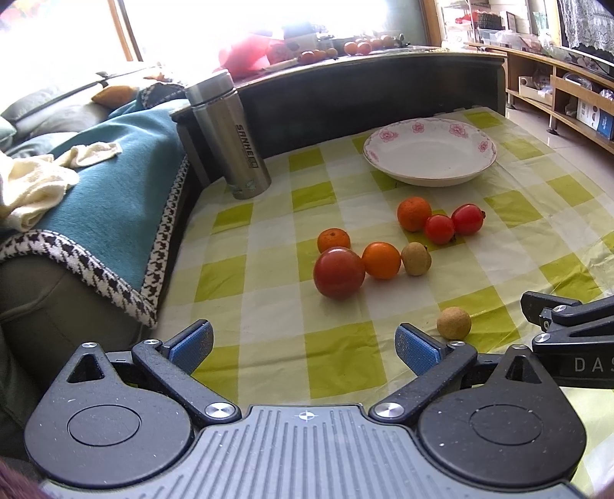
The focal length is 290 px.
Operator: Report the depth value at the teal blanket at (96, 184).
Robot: 23.4 centimetres
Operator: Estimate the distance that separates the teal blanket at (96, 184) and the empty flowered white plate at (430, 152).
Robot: 42.1 centimetres
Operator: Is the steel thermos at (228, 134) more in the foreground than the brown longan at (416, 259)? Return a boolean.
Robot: false
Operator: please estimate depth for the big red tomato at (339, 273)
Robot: 22.6 centimetres
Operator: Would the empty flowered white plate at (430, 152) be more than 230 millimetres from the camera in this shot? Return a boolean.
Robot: true
